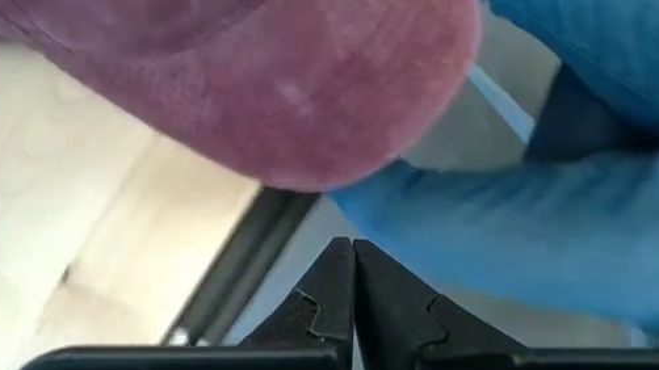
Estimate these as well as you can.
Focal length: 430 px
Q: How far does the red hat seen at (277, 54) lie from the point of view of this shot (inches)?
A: ~5.9 in
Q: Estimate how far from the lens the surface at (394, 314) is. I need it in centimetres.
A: ~6.9 cm
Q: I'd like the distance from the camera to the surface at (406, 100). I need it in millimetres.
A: ~163 mm
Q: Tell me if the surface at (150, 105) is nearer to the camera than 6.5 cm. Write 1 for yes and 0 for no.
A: 0
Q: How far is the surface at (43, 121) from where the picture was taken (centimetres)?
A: ~17.5 cm
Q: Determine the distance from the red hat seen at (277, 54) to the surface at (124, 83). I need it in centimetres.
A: ~5.8 cm
